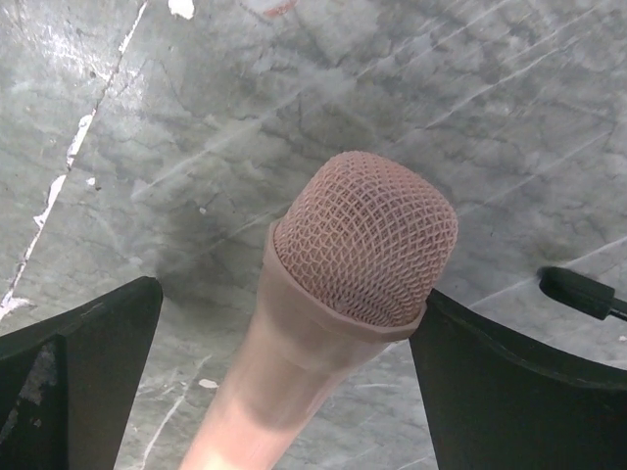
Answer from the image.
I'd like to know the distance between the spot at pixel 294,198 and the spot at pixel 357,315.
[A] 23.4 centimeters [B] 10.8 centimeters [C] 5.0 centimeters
C
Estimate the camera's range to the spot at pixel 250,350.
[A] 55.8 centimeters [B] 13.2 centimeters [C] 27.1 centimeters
B
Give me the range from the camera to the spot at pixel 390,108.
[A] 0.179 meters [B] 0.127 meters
B
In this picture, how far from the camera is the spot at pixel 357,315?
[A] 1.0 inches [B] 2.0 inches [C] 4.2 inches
C
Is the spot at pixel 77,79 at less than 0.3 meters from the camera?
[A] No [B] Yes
B
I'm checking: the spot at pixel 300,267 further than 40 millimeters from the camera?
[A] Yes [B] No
A
